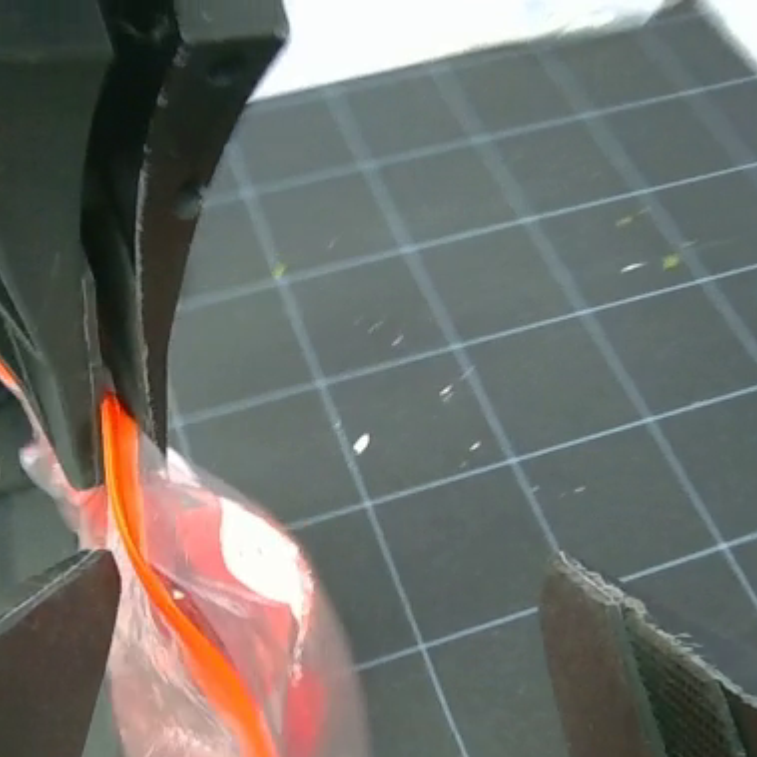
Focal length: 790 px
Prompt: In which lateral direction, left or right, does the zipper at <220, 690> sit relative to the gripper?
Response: Left, judging by the image.

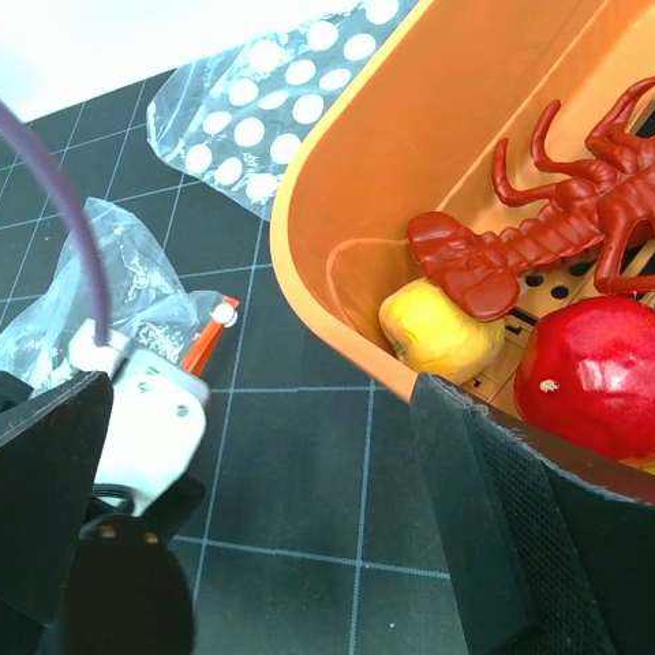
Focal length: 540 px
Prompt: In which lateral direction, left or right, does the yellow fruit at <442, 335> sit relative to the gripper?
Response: Right, judging by the image.

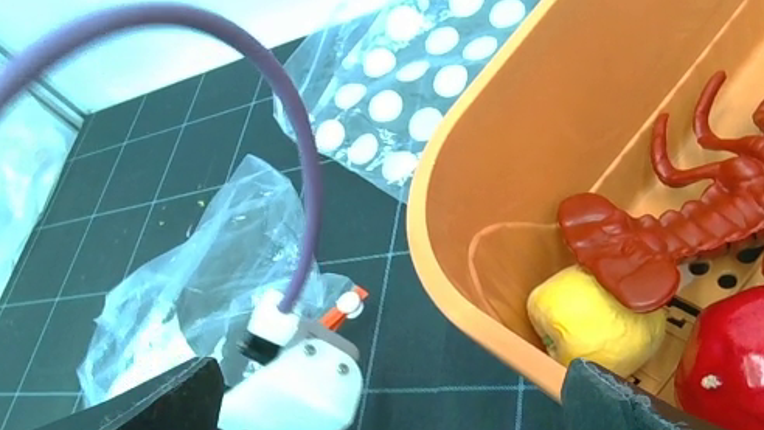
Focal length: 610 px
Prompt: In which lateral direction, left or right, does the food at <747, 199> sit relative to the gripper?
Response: Right, judging by the image.

